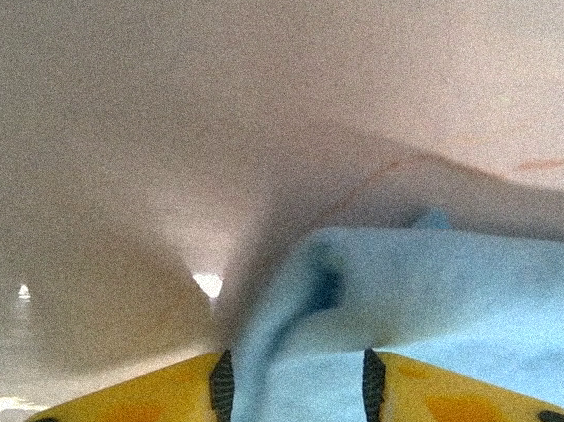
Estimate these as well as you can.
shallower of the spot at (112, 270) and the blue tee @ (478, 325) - The spot at (112, 270).
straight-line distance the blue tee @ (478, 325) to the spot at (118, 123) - 10.5 cm.
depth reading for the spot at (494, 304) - 11.1 cm.
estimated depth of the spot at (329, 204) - 9.4 cm.
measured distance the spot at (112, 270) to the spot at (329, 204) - 4.8 cm.
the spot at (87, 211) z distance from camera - 7.4 cm.
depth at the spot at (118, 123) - 6.9 cm.
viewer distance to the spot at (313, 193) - 9.1 cm.
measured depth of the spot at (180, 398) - 7.0 cm.
